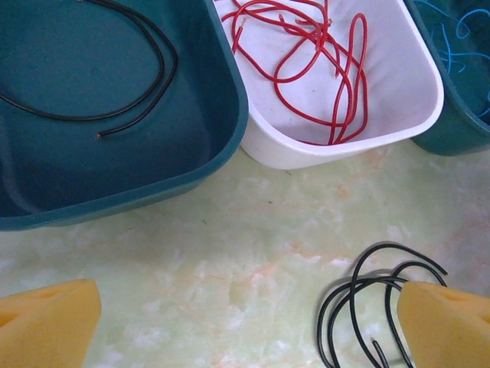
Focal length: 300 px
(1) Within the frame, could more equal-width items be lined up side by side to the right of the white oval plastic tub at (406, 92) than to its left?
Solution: No.
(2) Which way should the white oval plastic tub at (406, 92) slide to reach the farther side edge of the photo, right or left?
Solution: Left.
